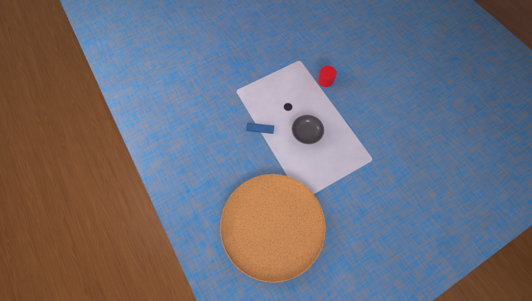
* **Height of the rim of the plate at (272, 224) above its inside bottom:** 1.5cm
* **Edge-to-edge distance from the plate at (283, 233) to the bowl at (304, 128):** 9.5cm
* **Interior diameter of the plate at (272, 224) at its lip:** 23.7cm
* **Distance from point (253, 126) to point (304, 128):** 13.6cm
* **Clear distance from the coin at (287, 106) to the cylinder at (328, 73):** 10.5cm
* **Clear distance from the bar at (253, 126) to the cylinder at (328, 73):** 18.5cm
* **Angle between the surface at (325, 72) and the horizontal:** 0 degrees
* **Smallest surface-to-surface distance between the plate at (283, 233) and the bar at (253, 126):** 11.6cm
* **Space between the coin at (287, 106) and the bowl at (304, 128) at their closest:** 4.1cm
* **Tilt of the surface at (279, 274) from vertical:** 69 degrees
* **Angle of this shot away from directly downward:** 21 degrees
